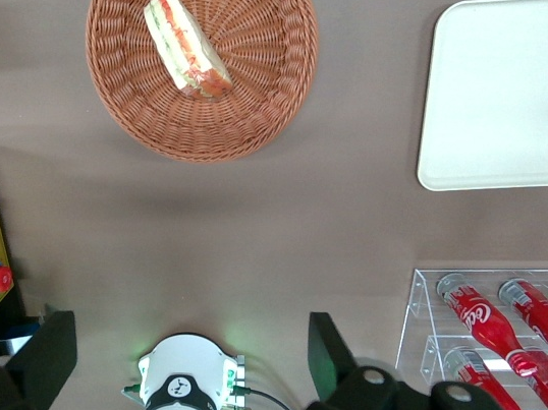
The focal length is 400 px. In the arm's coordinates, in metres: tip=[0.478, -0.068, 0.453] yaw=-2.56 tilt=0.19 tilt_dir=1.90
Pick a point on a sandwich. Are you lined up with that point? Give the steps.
Sandwich: pixel (196, 68)
Where the gripper would land: (228, 125)
Offset right in the picture ~ -0.031 m
Offset up in the picture ~ 0.084 m
Picture right, in the arm's axes = (cos(yaw), sin(yaw)) = (cos(-2.56), sin(-2.56)) = (-0.836, -0.549)
Picture up, in the arm's axes = (-sin(yaw), cos(yaw)) = (0.549, -0.836)
Move = offset right * picture right + offset up * picture up = -0.031 * (-0.836, -0.549) + 0.084 * (0.549, -0.836) = (0.072, -0.053) m
New position = tip + move = (0.478, -0.068) + (0.072, -0.053) = (0.550, -0.121) m
Length of the move = sqrt(0.072**2 + (-0.053)**2) = 0.089 m
Lined up (within 0.02 m)? 0.089 >= 0.02, so no
